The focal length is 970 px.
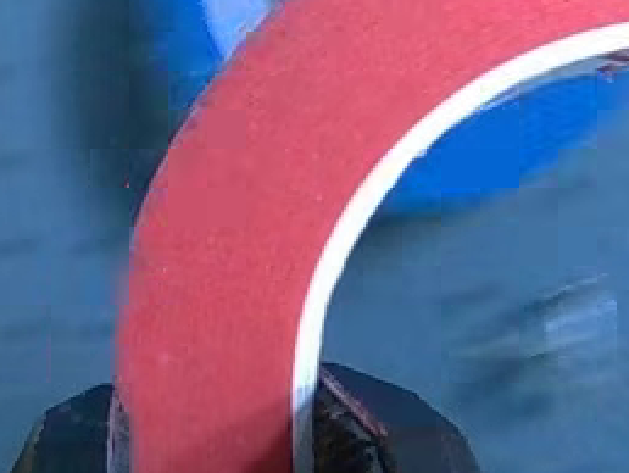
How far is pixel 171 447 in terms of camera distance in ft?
0.300

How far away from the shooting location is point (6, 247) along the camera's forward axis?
0.275m

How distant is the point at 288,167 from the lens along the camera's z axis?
0.097 m

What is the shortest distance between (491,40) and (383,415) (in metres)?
0.039

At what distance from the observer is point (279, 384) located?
0.093 meters

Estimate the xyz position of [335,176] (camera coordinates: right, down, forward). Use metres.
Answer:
(0.002, -0.006, 0.098)

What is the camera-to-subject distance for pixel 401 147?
0.326 feet

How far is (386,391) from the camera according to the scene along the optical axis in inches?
3.65

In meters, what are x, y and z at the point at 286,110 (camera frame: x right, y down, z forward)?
(-0.003, -0.012, 0.098)

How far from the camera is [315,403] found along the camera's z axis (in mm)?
93

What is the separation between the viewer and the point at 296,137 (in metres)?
0.098

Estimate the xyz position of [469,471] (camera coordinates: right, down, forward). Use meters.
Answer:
(0.012, 0.018, 0.077)

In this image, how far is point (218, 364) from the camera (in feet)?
0.306
